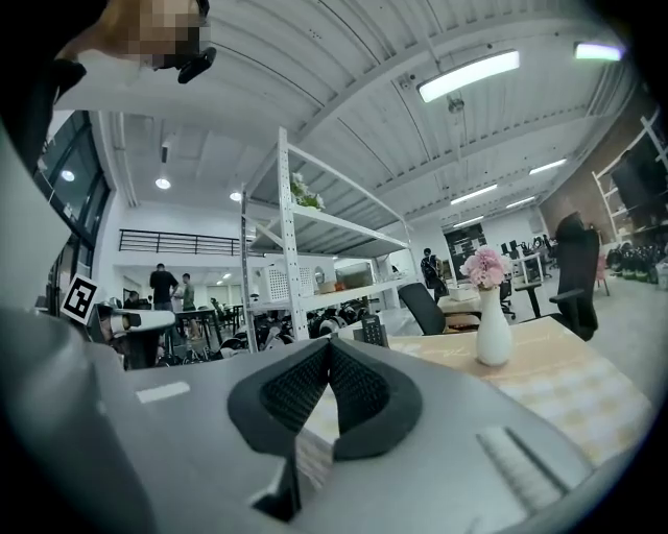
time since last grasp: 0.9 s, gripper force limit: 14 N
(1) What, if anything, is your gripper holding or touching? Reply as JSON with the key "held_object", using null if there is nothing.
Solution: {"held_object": null}
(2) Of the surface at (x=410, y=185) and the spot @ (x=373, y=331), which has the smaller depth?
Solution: spot @ (x=373, y=331)
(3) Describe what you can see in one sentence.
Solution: A wide-angle view past black gripper fingers shows a large white-ceilinged workspace with a table, a vase of flowers, metal shelving, office chairs and a few people in the background.
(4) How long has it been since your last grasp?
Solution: 0.9 s
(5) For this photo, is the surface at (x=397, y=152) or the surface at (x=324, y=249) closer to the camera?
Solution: surface at (x=324, y=249)
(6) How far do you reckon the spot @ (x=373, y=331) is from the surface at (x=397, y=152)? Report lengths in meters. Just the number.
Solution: 2.74
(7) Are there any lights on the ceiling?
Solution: Yes, there are.
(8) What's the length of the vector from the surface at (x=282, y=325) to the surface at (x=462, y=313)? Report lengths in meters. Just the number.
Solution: 1.96
